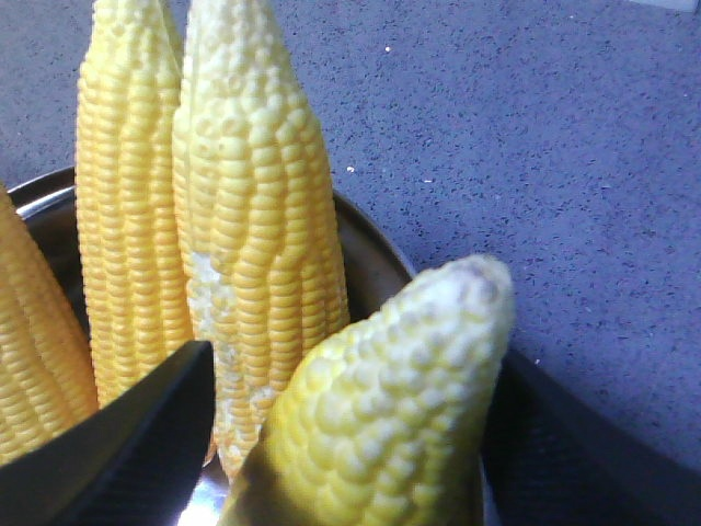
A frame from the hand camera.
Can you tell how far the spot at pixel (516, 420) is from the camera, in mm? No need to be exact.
98
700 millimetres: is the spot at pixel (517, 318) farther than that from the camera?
no
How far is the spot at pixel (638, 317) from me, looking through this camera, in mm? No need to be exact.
282
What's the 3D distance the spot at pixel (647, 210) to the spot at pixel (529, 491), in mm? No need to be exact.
267
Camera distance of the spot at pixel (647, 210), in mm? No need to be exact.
312
